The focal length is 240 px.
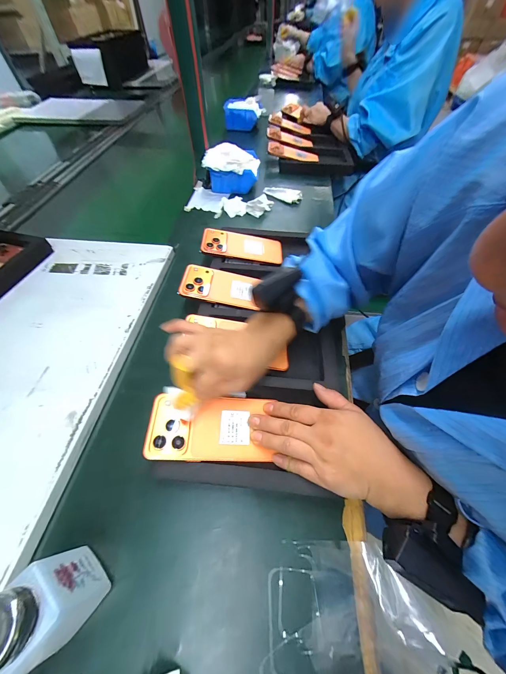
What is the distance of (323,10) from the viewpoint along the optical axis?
3.353 ft

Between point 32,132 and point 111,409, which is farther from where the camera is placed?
point 32,132

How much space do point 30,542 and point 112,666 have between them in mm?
135

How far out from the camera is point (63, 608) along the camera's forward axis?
0.610ft

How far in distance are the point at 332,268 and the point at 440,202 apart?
12.5 cm

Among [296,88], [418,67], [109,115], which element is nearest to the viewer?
[418,67]

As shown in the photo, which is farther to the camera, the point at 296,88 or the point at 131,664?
the point at 296,88

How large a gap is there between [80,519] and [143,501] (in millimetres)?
64

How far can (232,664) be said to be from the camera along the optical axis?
0.22m

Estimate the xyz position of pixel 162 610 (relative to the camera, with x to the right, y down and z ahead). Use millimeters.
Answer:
(-88, 266, 237)

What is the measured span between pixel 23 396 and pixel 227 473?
0.30 m

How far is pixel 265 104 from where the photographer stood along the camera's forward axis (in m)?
1.05

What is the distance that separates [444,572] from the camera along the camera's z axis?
0.20 m

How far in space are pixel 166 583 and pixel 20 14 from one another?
289.0cm

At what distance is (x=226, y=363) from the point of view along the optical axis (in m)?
0.27

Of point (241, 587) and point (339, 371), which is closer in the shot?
point (241, 587)

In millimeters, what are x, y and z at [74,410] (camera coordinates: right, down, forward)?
(-234, 97, 321)

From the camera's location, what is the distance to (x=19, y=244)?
48.6cm

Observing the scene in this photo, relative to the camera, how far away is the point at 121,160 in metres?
0.86

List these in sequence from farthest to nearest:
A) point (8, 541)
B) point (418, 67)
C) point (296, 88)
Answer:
point (296, 88) > point (418, 67) > point (8, 541)

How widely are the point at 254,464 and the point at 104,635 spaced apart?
19.9cm

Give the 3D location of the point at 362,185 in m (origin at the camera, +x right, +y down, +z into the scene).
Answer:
(0.133, -0.184, 0.297)

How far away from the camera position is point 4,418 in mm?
318
